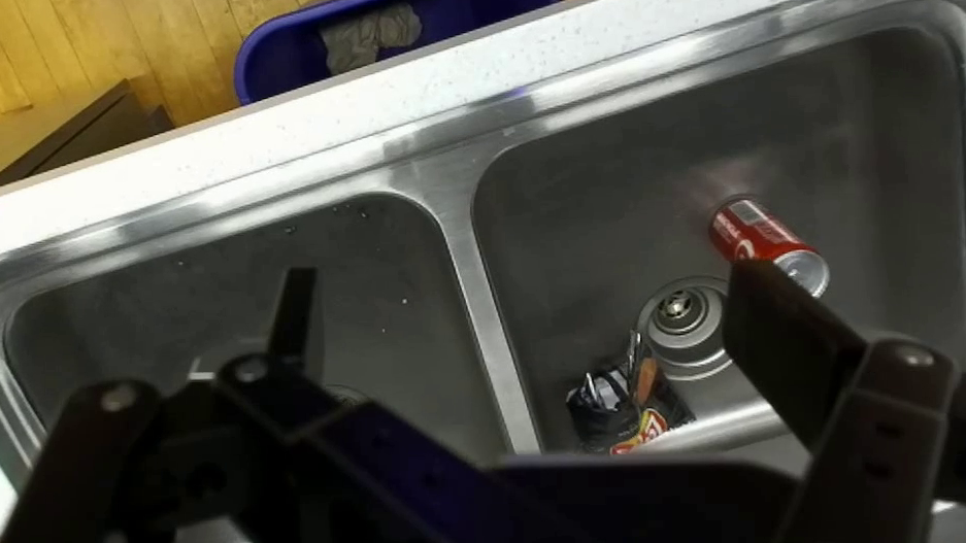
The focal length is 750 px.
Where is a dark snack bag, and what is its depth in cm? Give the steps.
Position in the image: (625, 404)
Endpoints: (577, 432), (662, 376)
Apparent size = √((662 - 577)² + (432 - 376)²) = 102 px
Physical size ≈ 9.8 cm
Distance = focal length · physical size / apparent size = 750 · 9.8 / 102 = 72.1 cm
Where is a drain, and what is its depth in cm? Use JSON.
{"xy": [679, 319], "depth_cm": 78.2}
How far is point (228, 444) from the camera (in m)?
0.108
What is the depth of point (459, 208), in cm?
55.0
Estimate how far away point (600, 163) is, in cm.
66.9
